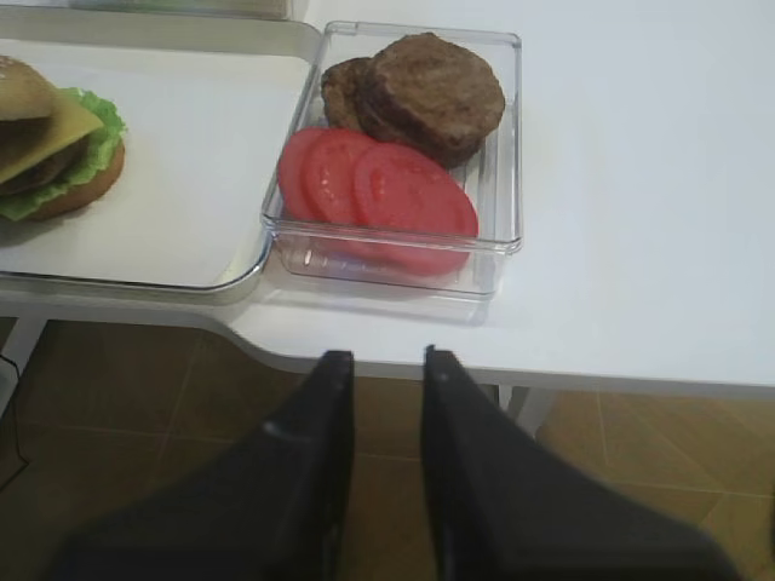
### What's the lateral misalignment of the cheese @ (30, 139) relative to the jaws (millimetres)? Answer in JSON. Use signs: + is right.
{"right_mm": -199}

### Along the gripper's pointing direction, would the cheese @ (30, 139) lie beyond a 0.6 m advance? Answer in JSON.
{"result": false}

